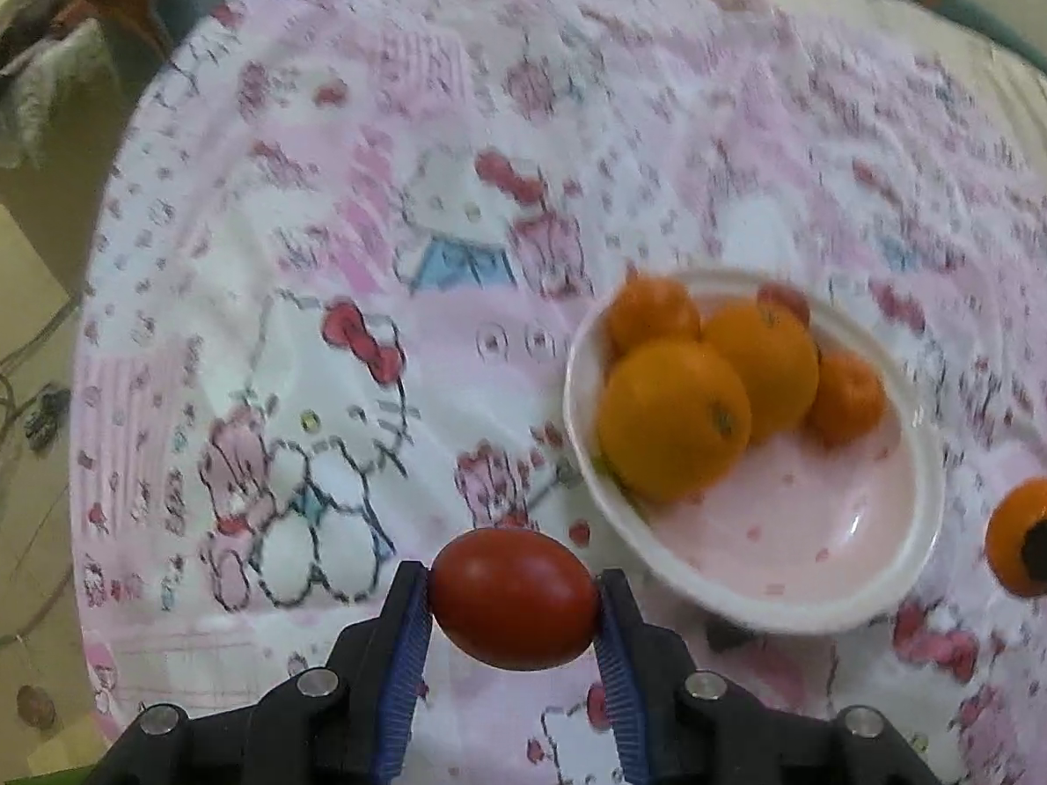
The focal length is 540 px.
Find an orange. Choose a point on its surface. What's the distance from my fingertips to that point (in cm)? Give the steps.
Where the fingertips would meet: pixel (508, 586), depth ≈ 13.1 cm
Orange: pixel (674, 410), depth ≈ 18.8 cm
Forward = object depth - fingertip depth = 18.8 - 13.1 = 5.7 cm
Right of the fingertips ≈ 5.9 cm
Down from the fingertips ≈ -4.7 cm
Distance = √(forward² + right² + down²) = √(5.7² + 5.9² + (-4.7)²) = 9.5 cm
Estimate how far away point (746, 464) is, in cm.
23.8
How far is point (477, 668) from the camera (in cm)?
18.2
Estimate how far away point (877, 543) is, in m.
0.208
